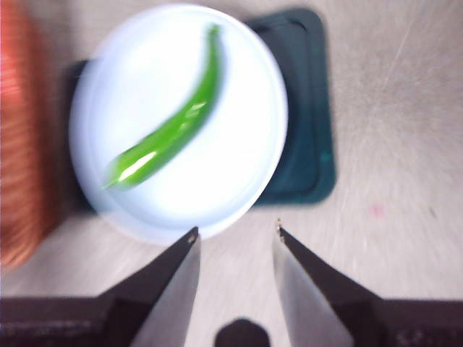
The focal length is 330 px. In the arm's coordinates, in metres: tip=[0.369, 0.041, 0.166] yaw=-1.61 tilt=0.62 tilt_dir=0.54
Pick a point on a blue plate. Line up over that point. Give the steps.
Blue plate: pixel (239, 144)
Spot straight below the gripper: (303, 233)
Offset right in the picture ≈ -0.049 m
Offset up in the picture ≈ 0.072 m
Picture right, in the arm's axes = (cos(yaw), sin(yaw)) = (cos(-1.61), sin(-1.61)) = (-0.039, -0.999)
Picture up, in the arm's axes = (-sin(yaw), cos(yaw)) = (0.999, -0.039)
Move = offset right · picture right + offset up · picture up = -0.049 · (-0.039, -0.999) + 0.072 · (0.999, -0.039) = (0.074, 0.046) m
Goal = tip + move = (0.369, 0.041) + (0.074, 0.046) = (0.443, 0.087) m
Length of the move = √(0.074² + 0.046²) = 0.087 m
Lined up before moving (within 0.02 m)? 0.087 ≥ 0.02, so no
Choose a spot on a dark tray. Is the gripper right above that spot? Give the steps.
Dark tray: pixel (307, 137)
Spot straight below the gripper: (303, 233)
Offset right in the picture ≈ 0.007 m
Offset up in the picture ≈ 0.075 m
Picture right, in the arm's axes = (cos(yaw), sin(yaw)) = (cos(-1.61), sin(-1.61)) = (-0.039, -0.999)
Picture up, in the arm's axes = (-sin(yaw), cos(yaw)) = (0.999, -0.039)
Move = offset right · picture right + offset up · picture up = 0.007 · (-0.039, -0.999) + 0.075 · (0.999, -0.039) = (0.075, -0.010) m
Goal = tip + move = (0.369, 0.041) + (0.075, -0.010) = (0.444, 0.031) m
Length of the move = √(0.075² + (-0.010)²) = 0.076 m
Lined up (within 0.02 m)? 0.076 ≥ 0.02, so no
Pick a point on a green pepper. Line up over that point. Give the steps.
Green pepper: pixel (169, 130)
Spot straight below the gripper: (303, 233)
Offset right in the picture ≈ -0.098 m
Offset up in the picture ≈ 0.081 m
Picture right, in the arm's axes = (cos(yaw), sin(yaw)) = (cos(-1.61), sin(-1.61)) = (-0.039, -0.999)
Picture up, in the arm's axes = (-sin(yaw), cos(yaw)) = (0.999, -0.039)
Move = offset right · picture right + offset up · picture up = -0.098 · (-0.039, -0.999) + 0.081 · (0.999, -0.039) = (0.085, 0.095) m
Goal = tip + move = (0.369, 0.041) + (0.085, 0.095) = (0.454, 0.136) m
Length of the move = √(0.085² + 0.095²) = 0.127 m
Lined up before moving (within 0.02 m)? 0.127 ≥ 0.02, so no
